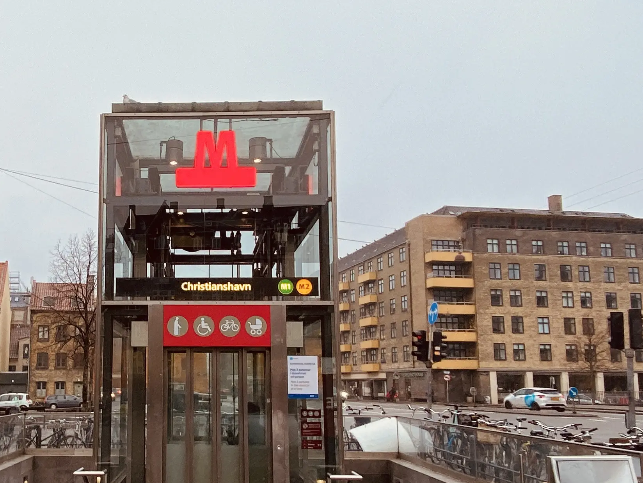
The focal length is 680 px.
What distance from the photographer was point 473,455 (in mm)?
10898

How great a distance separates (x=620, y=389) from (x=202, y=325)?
70.3 m

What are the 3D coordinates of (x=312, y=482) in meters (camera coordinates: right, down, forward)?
(-0.15, 2.75, 7.62)

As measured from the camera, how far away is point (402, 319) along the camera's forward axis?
71.4 m

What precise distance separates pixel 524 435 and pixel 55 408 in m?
34.8

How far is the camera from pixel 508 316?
223ft

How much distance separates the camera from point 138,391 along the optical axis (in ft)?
26.2

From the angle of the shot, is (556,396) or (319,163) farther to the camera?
(556,396)

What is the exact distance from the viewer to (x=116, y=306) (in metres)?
7.88

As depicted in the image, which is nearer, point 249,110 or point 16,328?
point 249,110

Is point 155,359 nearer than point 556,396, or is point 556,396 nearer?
point 155,359

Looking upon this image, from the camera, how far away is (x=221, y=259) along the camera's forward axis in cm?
922

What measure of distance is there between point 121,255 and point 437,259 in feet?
200

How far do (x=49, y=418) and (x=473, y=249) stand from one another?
5796cm

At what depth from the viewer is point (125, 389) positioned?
799 cm

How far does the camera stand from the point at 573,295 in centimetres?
7060

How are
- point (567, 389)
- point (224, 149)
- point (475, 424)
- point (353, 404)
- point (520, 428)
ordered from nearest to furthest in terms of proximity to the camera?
point (224, 149) → point (475, 424) → point (520, 428) → point (353, 404) → point (567, 389)

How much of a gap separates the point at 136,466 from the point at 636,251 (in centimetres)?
7371

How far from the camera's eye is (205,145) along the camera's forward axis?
8.85 meters

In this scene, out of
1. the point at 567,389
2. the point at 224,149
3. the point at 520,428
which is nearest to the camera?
the point at 224,149

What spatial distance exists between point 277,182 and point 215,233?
1.09 metres

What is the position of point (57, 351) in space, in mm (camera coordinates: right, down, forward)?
(-23831, 9881, 56937)

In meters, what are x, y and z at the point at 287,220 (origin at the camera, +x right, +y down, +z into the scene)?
(-0.55, -0.26, 9.42)
